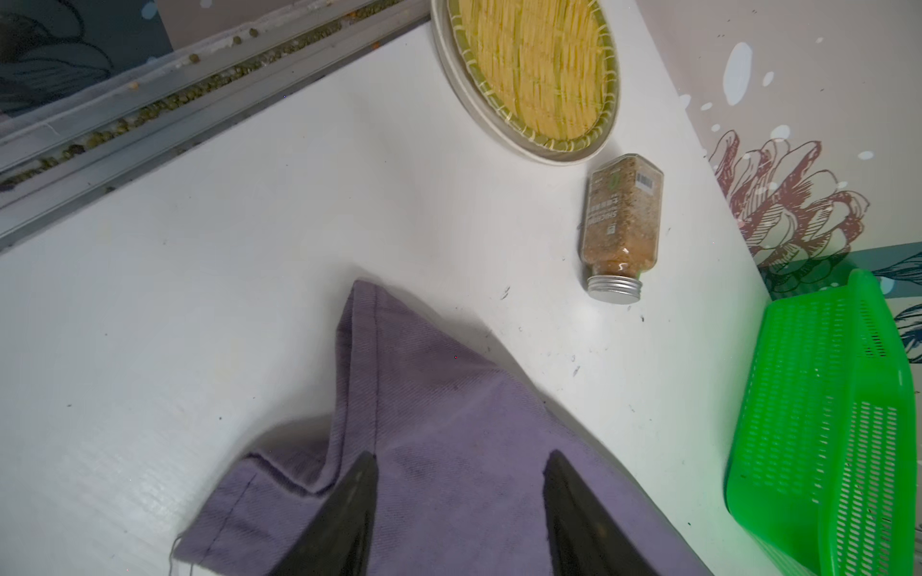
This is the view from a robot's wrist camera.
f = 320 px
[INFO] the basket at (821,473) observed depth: 31.7 cm.
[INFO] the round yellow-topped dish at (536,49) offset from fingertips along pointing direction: 27.4 cm.
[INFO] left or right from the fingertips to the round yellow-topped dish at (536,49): Right.
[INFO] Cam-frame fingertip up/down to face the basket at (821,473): Down.
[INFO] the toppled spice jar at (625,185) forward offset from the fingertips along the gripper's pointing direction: 21.4 cm.
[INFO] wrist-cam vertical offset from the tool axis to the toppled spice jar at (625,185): Up by 3.3 cm.
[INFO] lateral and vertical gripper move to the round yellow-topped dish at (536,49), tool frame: Right by 6.7 cm, up by 13.0 cm.
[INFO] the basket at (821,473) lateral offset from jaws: Right by 35.7 cm.
